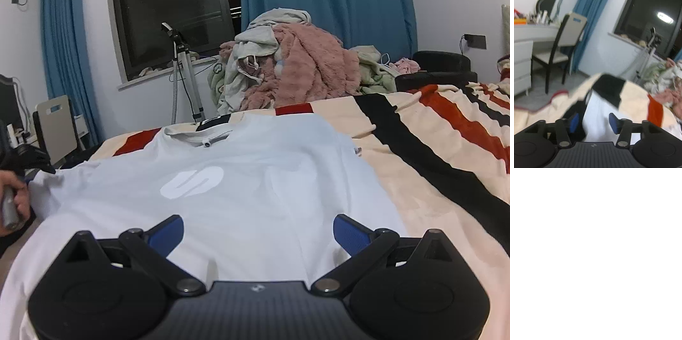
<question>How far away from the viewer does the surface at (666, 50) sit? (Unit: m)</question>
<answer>1.168</answer>
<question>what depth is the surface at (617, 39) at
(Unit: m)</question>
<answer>1.342</answer>
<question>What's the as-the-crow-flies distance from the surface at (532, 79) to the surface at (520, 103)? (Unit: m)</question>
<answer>0.394</answer>
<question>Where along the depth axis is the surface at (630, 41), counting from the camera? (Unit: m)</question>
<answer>1.277</answer>
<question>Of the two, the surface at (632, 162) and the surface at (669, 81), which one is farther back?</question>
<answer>surface at (669, 81)</answer>
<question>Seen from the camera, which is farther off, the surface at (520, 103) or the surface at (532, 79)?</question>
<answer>surface at (532, 79)</answer>
